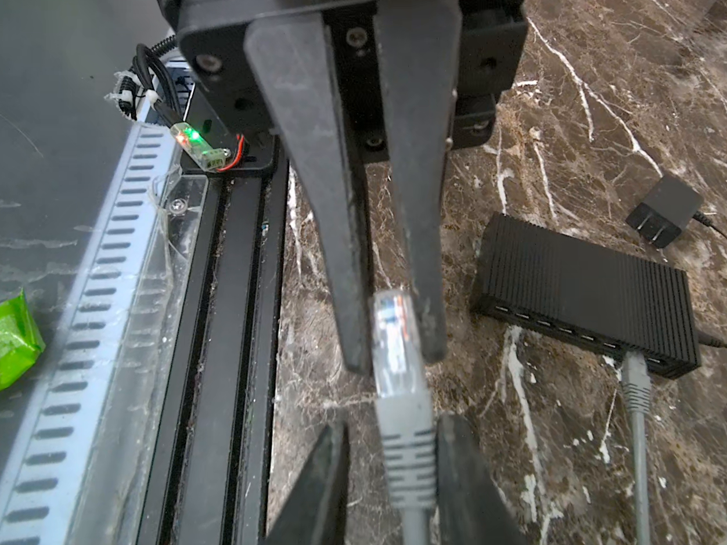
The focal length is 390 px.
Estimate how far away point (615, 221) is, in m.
0.333
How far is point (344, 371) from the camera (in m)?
0.241
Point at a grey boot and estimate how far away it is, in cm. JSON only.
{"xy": [409, 450], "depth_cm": 8.6}
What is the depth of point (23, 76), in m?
0.343
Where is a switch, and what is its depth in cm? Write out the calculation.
Position in the image: (583, 280)
Edge pixels: (476, 262), (698, 331)
Size in the image = √((698 - 476)² + (331 - 262)²) = 232 px
Real size ≈ 14.6 cm
Distance = focal length × real size / size in the image = 390 × 14.6 / 232 = 24.5 cm
